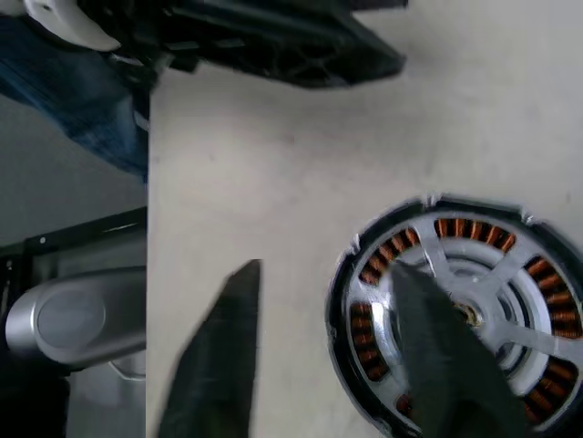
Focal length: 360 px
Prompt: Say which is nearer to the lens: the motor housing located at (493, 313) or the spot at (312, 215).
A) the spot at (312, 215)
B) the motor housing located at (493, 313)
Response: B

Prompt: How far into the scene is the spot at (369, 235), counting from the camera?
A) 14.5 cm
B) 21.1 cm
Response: A

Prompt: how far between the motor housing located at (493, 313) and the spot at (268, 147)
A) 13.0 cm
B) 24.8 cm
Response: A

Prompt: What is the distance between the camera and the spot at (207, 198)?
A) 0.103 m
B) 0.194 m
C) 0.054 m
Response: B

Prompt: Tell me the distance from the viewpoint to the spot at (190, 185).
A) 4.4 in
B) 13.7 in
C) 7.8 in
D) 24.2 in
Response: C

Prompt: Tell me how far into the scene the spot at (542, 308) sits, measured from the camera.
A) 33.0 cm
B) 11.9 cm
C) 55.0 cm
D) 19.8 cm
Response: B

